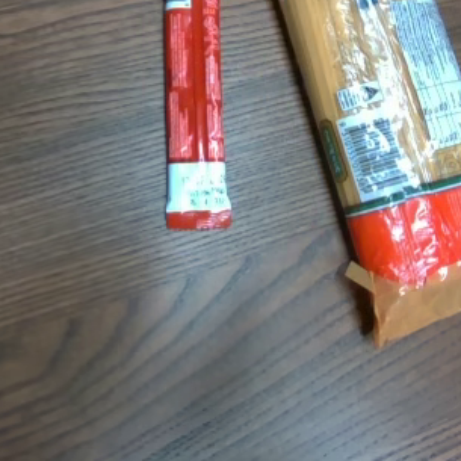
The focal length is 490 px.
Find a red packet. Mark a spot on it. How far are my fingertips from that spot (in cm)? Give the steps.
Where the fingertips would meet: pixel (211, 363), depth ~ 9.5 cm
Red packet: pixel (200, 206), depth ~ 25.0 cm
Forward = object depth - fingertip depth = 25.0 - 9.5 = 15.5 cm
Right of the fingertips ~ -0.7 cm
Down from the fingertips ~ -2.6 cm
Distance = sqrt(forward**2 + right**2 + down**2) = sqrt(15.5**2 + (-0.7)**2 + (-2.6)**2) = 15.7 cm
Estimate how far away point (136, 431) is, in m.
0.240
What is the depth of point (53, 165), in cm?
24.8
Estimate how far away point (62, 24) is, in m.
0.257
